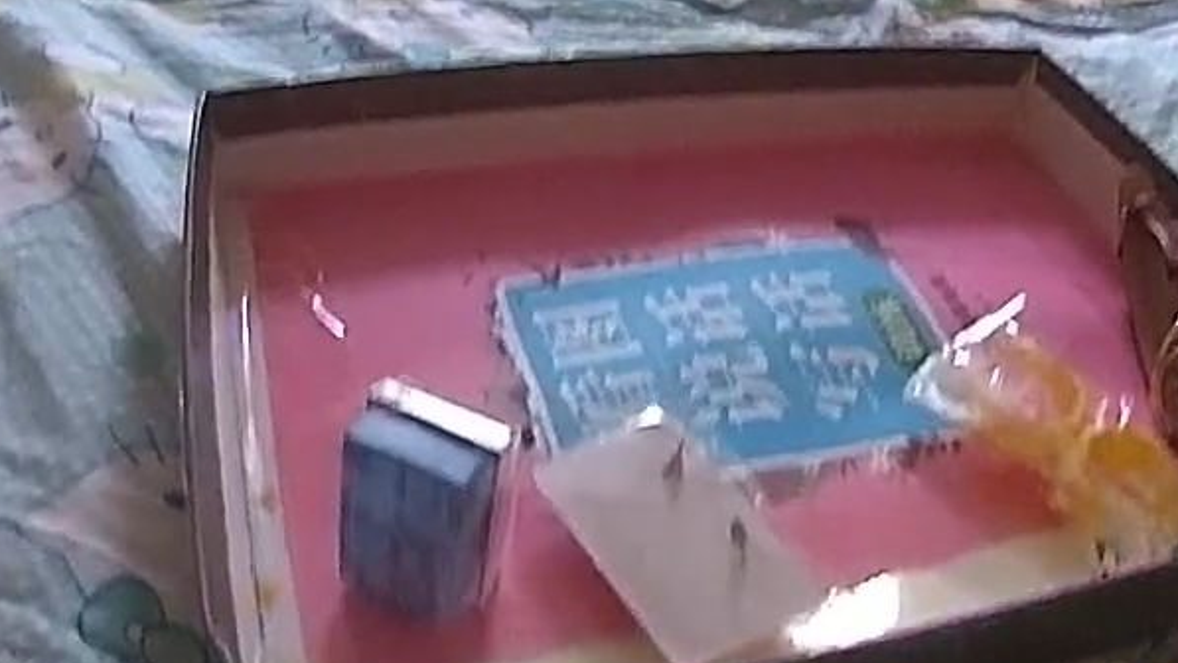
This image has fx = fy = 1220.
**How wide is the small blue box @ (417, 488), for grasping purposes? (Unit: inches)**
Approx. 1.3 in

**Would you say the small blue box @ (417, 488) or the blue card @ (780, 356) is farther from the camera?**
The blue card

